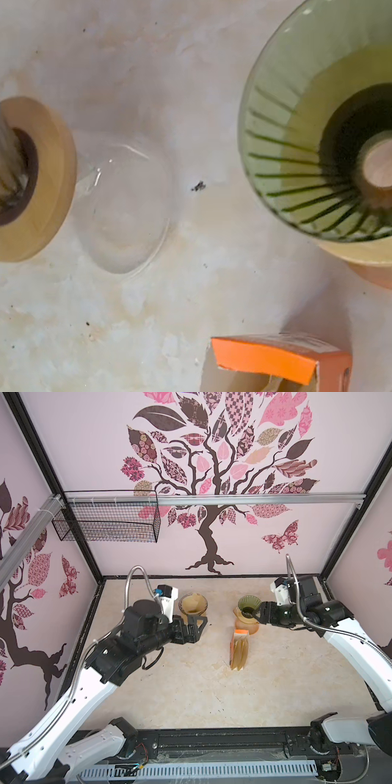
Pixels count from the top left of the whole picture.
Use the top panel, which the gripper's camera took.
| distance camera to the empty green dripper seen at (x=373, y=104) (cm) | 23.1 |
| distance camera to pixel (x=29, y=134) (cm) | 31.7 |
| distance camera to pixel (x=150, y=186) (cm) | 41.7 |
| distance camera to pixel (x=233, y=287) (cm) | 35.9 |
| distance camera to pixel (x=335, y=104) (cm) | 22.7 |
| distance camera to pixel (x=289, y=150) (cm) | 21.8 |
